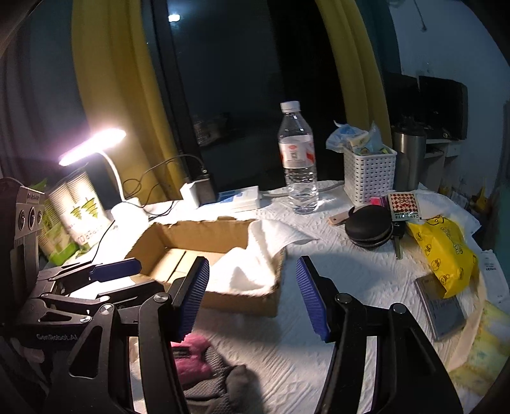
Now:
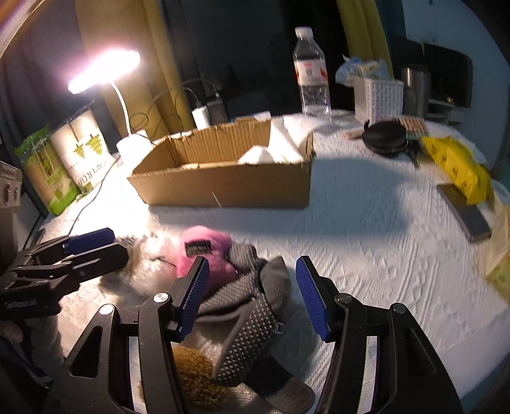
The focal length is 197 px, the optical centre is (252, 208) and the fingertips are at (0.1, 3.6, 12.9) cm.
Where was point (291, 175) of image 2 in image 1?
[256, 302]
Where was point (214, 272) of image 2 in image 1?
[192, 372]
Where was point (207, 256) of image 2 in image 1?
[186, 361]
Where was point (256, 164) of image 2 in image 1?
[224, 294]
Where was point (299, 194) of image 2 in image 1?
[265, 311]
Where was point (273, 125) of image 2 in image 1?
[250, 231]
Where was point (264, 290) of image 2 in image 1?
[228, 391]
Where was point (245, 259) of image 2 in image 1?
[216, 365]
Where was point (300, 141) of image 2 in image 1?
[274, 253]
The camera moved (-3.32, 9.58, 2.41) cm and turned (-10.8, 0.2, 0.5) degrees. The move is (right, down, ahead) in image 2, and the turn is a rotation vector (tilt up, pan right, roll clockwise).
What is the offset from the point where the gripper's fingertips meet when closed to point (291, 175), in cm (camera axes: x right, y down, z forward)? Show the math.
Match in image 1: (256, 302)
Lens distortion: too large to triangulate
Depth ≈ 18.8 cm
Right of the camera = (x − centre x) × depth / focal length = (291 − 252) × 18.8 / 197 = 3.7 cm
Down from the camera = (y − centre y) × depth / focal length = (175 − 208) × 18.8 / 197 = -3.1 cm
Offset = (right, down, depth) − fingertips = (3.7, -3.1, 18.8) − (0.1, 3.6, 12.9) = (3.6, -6.7, 5.9) cm
Is that point where the fingertips would close? no
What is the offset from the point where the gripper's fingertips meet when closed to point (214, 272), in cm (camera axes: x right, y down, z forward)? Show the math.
Match in image 1: (192, 372)
Lens distortion: too large to triangulate
Depth ≈ 16.2 cm
Right of the camera ≈ -3.2 cm
Down from the camera ≈ 5.6 cm
Offset = (right, down, depth) − fingertips = (-3.2, 5.6, 16.2) − (0.1, 3.6, 12.9) = (-3.3, 2.0, 3.3) cm
Is that point where the fingertips would close? no
